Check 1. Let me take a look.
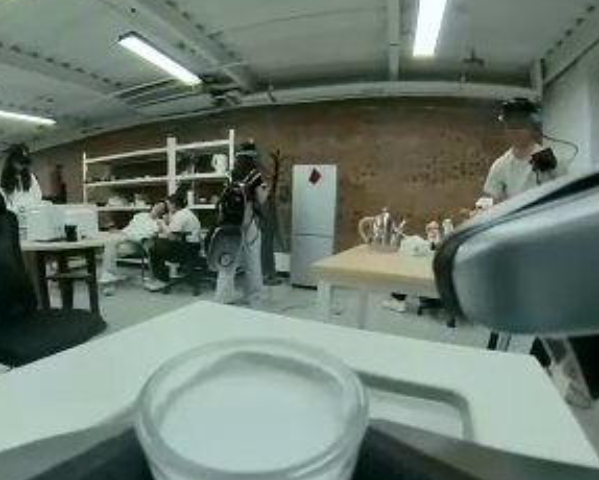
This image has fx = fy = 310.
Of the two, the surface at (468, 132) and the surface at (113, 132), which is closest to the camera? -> The surface at (468, 132)
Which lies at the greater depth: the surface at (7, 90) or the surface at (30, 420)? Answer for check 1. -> The surface at (7, 90)
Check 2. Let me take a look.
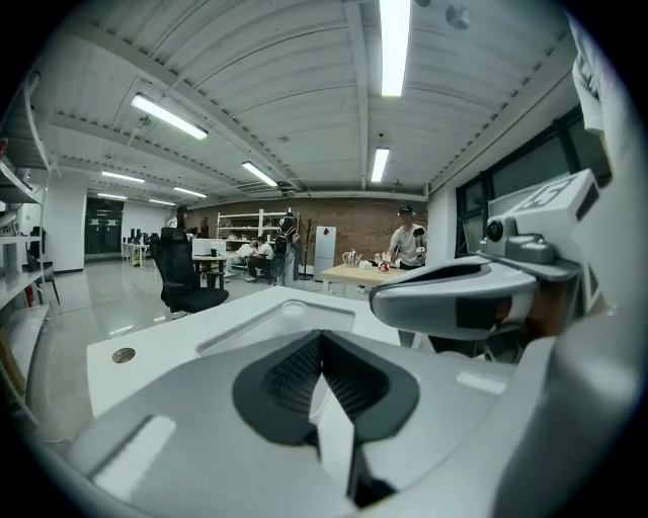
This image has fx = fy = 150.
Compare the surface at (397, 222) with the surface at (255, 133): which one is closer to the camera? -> The surface at (255, 133)
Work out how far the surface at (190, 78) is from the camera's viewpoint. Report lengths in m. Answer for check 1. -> Approximately 3.05m
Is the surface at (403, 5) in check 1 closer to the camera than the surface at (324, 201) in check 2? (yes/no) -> Yes
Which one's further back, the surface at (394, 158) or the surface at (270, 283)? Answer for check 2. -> The surface at (270, 283)
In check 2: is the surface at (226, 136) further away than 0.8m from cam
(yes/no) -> Yes
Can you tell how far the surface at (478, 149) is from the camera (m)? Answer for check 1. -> Approximately 3.51m
